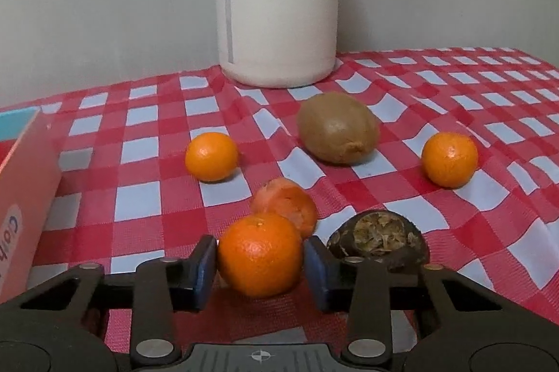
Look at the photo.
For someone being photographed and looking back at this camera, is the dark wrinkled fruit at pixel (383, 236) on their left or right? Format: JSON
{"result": "left"}
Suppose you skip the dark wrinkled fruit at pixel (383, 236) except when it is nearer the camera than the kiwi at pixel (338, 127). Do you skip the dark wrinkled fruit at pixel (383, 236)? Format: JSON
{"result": "no"}
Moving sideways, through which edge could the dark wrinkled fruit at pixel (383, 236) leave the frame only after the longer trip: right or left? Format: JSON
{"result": "left"}
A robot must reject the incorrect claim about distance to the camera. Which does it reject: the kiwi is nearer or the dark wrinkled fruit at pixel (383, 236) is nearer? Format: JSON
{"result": "the kiwi is nearer"}
